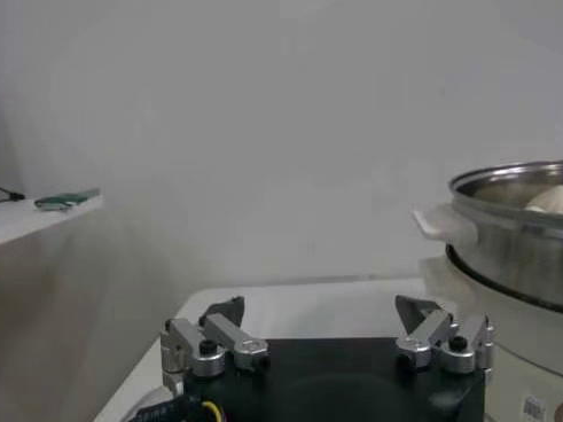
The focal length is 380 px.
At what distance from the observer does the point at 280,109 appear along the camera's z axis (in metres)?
0.652

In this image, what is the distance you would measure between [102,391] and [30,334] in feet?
0.649

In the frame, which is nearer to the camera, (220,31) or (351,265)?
(220,31)

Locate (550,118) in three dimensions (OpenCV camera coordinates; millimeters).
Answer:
(445, -152, 594)

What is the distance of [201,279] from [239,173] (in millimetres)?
225

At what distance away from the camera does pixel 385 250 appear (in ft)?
2.242

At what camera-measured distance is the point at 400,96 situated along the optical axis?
0.618 meters

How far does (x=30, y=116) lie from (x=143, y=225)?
28.5 centimetres

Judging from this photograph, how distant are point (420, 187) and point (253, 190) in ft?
0.972

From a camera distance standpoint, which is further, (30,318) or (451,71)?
(30,318)

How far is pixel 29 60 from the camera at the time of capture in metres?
0.694

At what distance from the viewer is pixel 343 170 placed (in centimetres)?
66.0

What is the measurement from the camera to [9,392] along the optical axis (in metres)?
0.875

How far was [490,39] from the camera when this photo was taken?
22.75 inches

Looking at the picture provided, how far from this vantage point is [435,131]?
624 mm

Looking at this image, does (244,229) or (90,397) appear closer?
(244,229)

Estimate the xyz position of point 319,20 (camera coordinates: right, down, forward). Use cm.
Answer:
(6.2, -30.9, 60.9)

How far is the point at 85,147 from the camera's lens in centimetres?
71.8

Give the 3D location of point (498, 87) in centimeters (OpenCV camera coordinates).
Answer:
(35.4, -20.1, 59.4)

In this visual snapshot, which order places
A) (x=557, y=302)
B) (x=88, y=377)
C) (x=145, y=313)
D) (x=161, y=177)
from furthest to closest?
(x=88, y=377), (x=145, y=313), (x=161, y=177), (x=557, y=302)

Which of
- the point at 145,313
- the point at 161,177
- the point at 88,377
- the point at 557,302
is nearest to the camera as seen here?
the point at 557,302

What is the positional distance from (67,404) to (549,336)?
3.179ft

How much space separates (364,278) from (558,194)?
0.363 meters
